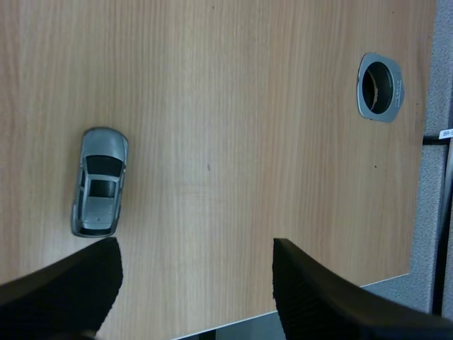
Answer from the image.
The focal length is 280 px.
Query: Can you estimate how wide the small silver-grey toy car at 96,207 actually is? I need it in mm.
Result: Roughly 25 mm.
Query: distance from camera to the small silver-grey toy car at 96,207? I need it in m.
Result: Close to 0.156 m.
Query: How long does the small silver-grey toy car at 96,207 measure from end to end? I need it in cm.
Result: Around 6.5 cm long.
